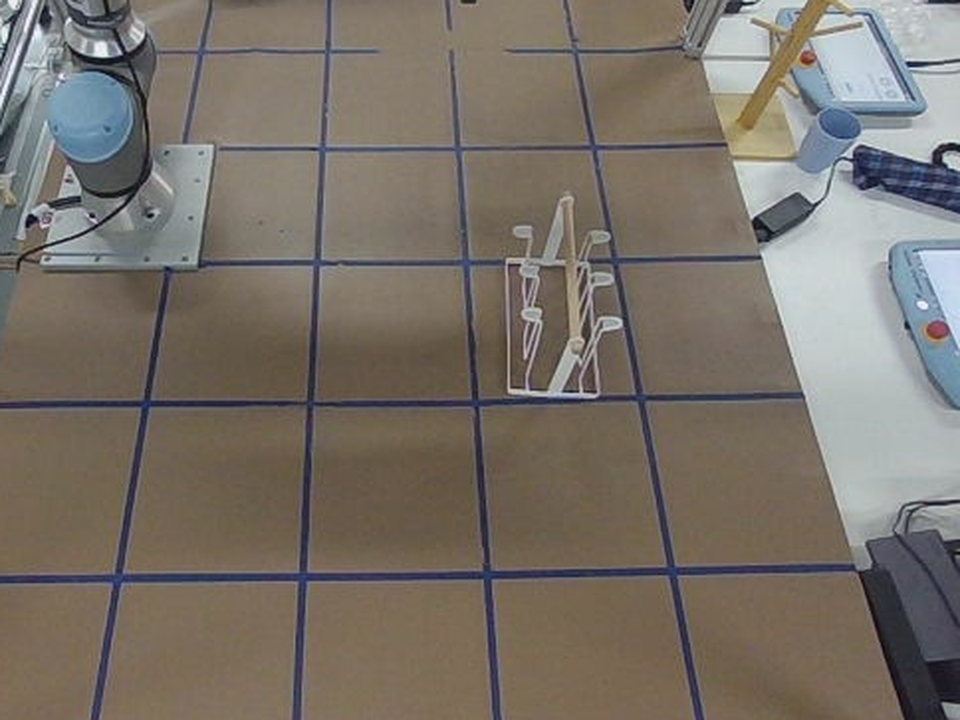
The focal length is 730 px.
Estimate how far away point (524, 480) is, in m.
1.003
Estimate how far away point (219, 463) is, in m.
1.022
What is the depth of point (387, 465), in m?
1.017
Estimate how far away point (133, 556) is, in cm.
95.8
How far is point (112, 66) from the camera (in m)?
1.078
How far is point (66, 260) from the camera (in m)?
1.175
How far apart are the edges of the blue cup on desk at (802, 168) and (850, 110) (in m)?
0.124
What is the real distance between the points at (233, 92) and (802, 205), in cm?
105.0
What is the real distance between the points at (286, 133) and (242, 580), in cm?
75.6
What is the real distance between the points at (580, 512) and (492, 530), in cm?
12.0
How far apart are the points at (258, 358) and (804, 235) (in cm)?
97.4
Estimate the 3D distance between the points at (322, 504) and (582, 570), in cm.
35.0
